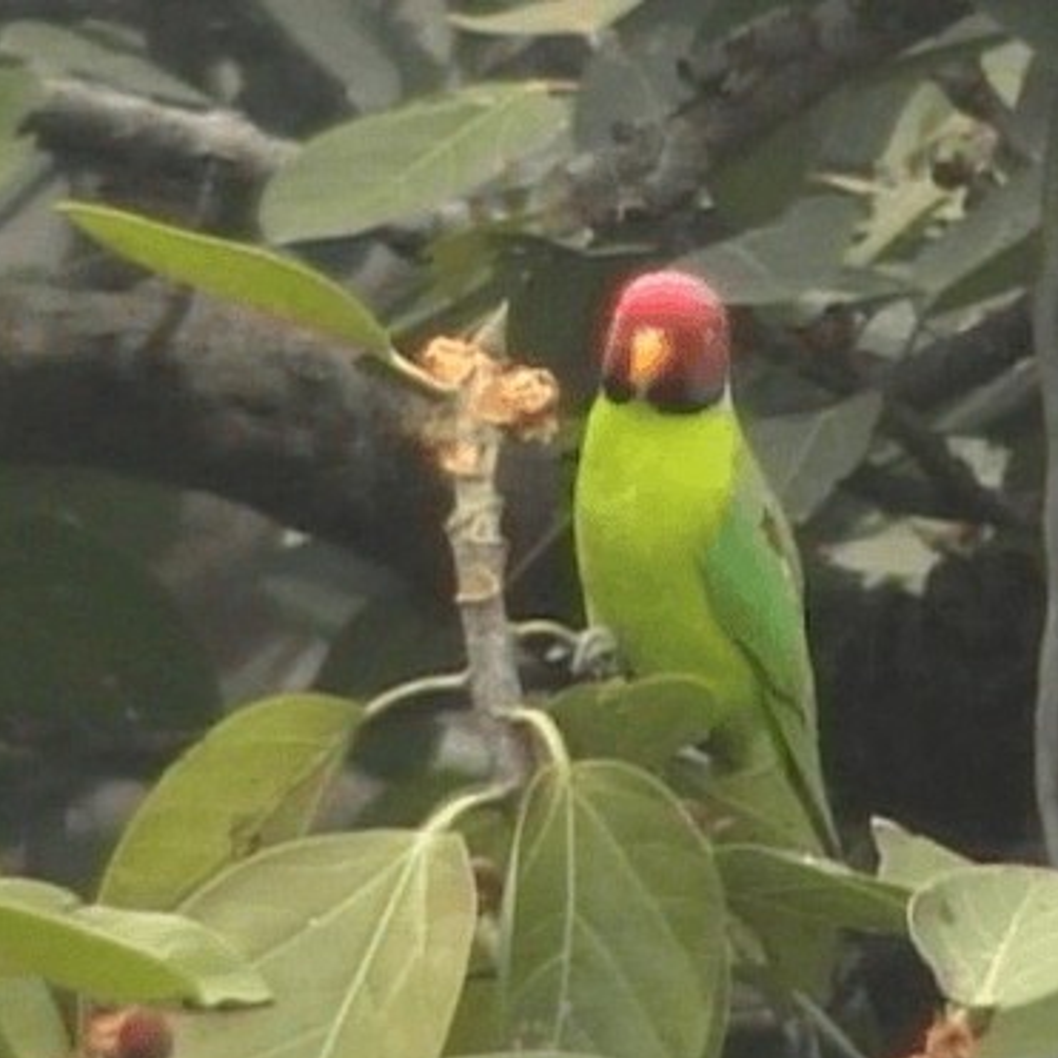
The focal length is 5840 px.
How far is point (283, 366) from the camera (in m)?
1.93
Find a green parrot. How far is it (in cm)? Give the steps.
Position in the image: (700, 546)
Edge pixels: (625, 289), (802, 842)
Apparent span = √((802 - 625)² + (842 - 289)²) = 581 px
Physical span ≈ 18.1 cm
Distance from the camera = focal length · physical span / apparent span = 5840 · 18.1 / 581 = 181.9 cm
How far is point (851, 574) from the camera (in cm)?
198.8
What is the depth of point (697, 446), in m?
1.83
